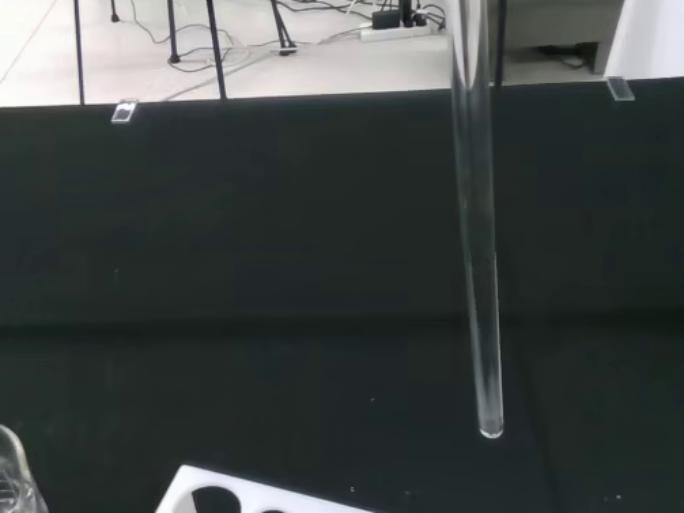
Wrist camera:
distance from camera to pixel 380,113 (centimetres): 83.1
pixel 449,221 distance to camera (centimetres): 69.0
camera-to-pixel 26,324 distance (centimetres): 61.0
